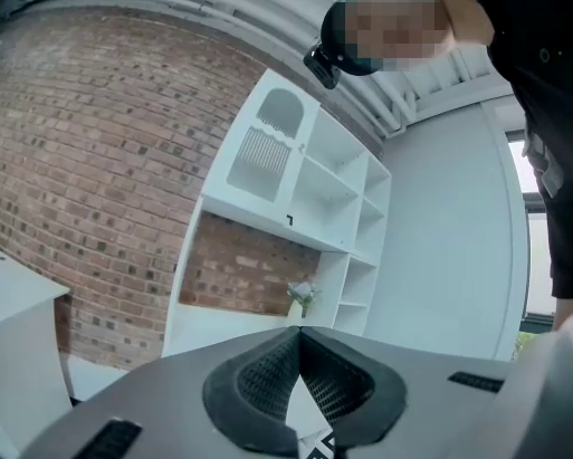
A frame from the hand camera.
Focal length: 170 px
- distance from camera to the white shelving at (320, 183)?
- 86 centimetres
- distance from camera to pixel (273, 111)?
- 64 centimetres
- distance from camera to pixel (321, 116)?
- 78 centimetres
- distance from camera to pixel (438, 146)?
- 104 centimetres
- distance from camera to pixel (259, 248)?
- 89 centimetres
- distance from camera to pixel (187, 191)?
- 73 centimetres
